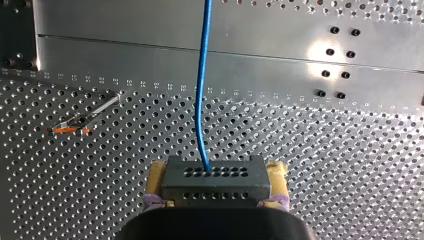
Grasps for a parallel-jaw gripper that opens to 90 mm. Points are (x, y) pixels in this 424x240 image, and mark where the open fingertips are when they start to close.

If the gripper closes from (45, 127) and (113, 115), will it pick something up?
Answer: Yes

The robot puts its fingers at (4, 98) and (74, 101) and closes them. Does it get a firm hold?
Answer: No

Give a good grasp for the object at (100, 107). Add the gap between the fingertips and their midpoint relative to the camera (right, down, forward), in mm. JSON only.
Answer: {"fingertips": [[54, 120], [104, 123]], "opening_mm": 53, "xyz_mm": [-147, -7, 332]}

